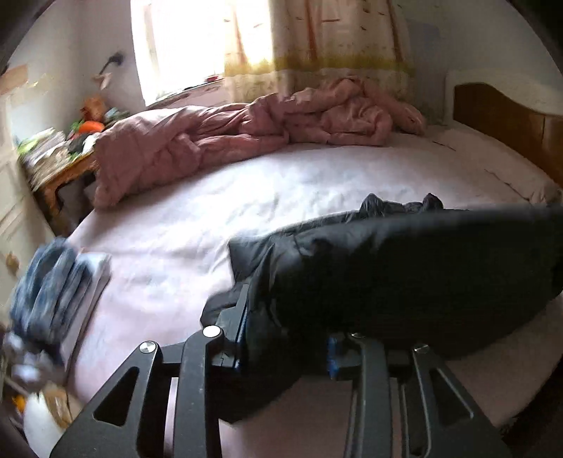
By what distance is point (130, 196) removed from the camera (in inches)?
24.60

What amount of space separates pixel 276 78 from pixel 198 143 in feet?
2.380

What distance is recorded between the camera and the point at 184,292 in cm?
29.0

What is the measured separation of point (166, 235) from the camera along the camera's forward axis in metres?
0.413

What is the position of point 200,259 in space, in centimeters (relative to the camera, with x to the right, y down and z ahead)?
(-13.3, 4.1, 34.5)

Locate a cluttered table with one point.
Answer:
(59, 159)

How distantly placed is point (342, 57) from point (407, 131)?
0.570 metres

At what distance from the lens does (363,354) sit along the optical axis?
2.51 inches

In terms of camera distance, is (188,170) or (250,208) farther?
(188,170)

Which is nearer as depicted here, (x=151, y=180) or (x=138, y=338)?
(x=138, y=338)

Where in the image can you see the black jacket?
(404, 268)

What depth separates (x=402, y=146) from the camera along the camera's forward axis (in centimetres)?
70.2

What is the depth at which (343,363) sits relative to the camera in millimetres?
64

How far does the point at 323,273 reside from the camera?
93 mm

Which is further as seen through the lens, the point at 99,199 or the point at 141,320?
the point at 99,199

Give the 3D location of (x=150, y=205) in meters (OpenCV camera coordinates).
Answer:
(-0.370, -0.086, 0.538)

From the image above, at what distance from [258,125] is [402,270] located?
0.779 meters

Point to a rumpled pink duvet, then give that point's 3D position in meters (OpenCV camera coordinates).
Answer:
[218,141], at (-0.213, -0.325, 0.678)

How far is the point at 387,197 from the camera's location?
0.441 m

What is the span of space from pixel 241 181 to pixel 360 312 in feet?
1.741
